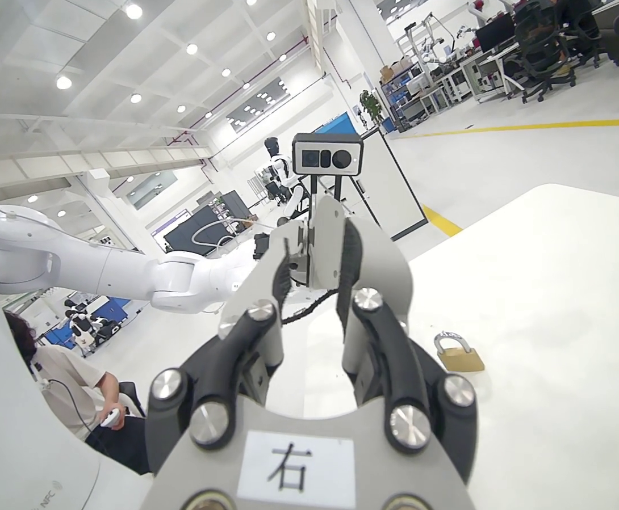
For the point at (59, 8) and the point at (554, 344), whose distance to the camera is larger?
The point at (59, 8)
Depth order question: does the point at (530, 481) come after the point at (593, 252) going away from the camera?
No
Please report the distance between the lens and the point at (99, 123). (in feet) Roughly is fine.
16 ft
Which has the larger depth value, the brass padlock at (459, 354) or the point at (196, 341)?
The point at (196, 341)
